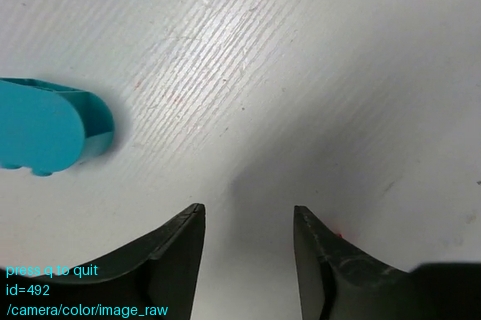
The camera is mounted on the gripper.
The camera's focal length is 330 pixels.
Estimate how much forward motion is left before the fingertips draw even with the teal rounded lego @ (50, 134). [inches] 1.1 inches
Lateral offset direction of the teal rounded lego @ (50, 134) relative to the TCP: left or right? Left
